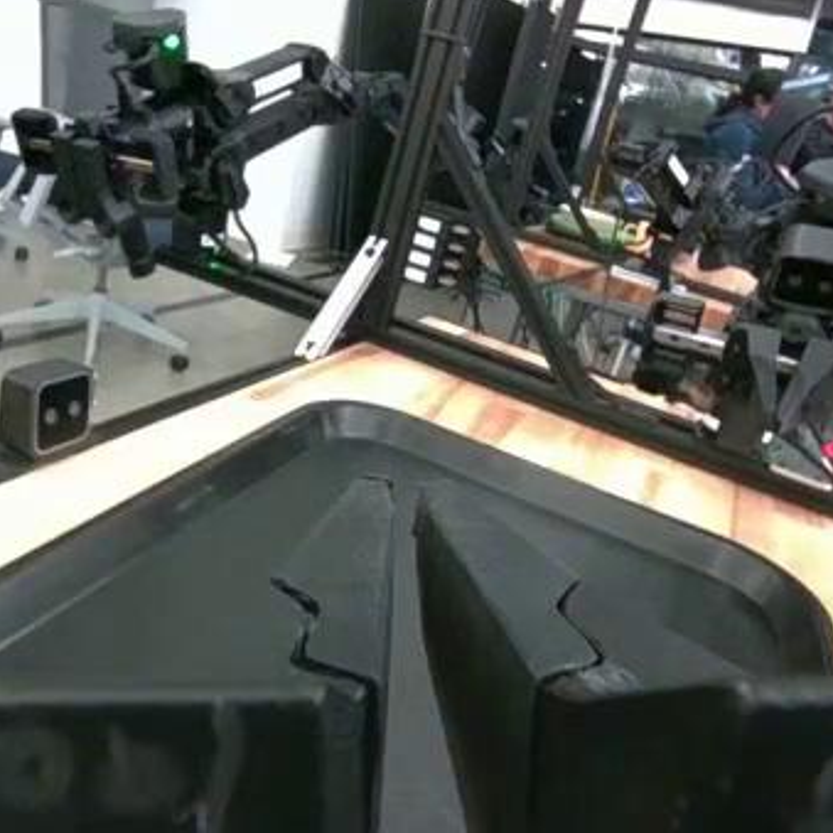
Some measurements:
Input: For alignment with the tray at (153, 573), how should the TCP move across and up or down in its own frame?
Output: Left: 10.7 cm; down: 17.3 cm.
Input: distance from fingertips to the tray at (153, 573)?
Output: 31.9 cm.
